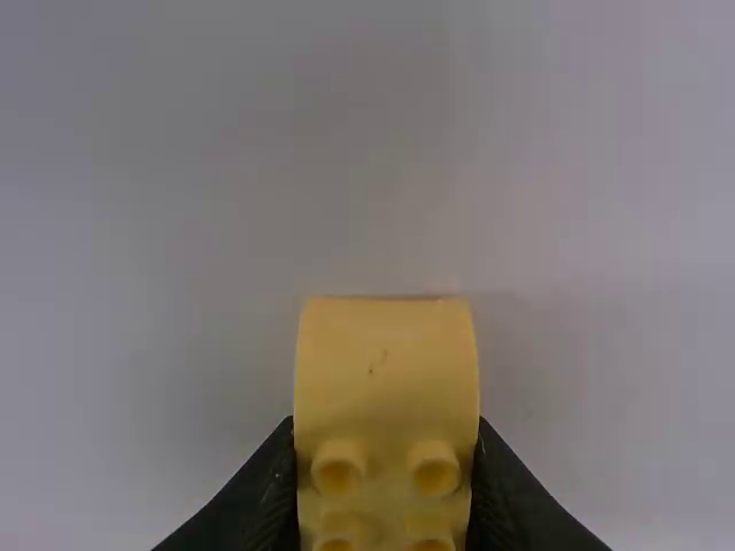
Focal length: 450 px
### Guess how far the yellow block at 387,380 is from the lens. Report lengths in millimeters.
77 millimeters

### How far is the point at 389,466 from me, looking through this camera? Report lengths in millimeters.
77 millimeters

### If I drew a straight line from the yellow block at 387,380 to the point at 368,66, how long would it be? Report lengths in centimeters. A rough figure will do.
6 centimeters

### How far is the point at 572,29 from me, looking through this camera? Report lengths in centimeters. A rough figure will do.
8 centimeters

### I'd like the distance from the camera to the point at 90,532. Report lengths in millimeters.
111 millimeters

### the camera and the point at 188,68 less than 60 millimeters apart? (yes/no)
no

